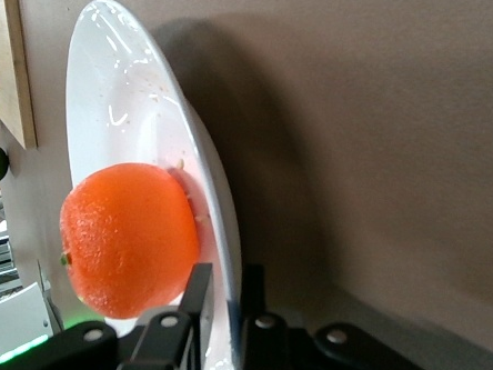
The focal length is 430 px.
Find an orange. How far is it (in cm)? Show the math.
Position in the image: (127, 222)
Opposite edges: (65, 259), (193, 220)
Size in the image = √((193 - 65)² + (259 - 220)²) = 134 px
Actual size ≈ 6.1 cm
Depth = focal length × actual size / size in the image = 430 × 6.1 / 134 = 19.6 cm
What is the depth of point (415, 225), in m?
0.12
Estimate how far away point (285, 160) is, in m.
0.16
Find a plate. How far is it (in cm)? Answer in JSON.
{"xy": [129, 113], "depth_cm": 25.3}
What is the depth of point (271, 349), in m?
0.10
